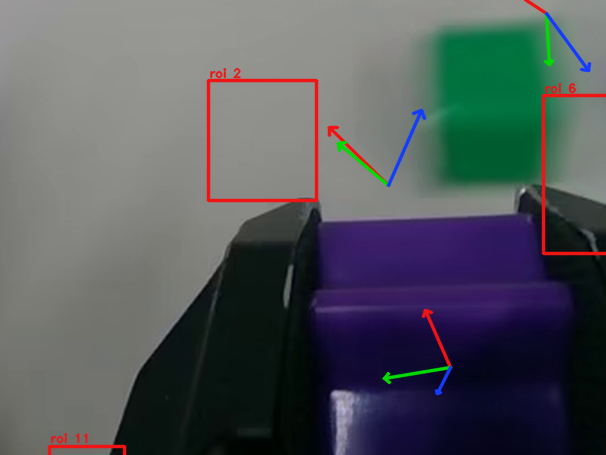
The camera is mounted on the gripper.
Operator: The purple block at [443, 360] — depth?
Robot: 2.9 in.
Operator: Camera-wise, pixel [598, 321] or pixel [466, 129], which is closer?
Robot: Pixel [598, 321].
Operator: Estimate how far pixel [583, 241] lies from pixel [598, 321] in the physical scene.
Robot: 0.3 in.
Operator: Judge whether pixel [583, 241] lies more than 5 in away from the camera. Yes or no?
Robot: No.
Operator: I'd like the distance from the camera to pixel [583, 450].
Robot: 2.8 in.
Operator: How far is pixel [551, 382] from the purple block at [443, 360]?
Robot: 0.5 in.
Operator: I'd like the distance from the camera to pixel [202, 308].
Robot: 2.7 in.
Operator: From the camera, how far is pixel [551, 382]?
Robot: 2.9 in.
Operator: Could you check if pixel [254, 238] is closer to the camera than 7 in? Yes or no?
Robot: Yes.
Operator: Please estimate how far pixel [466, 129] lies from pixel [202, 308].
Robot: 4.0 in.
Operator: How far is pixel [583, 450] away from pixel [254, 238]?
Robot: 1.6 in.
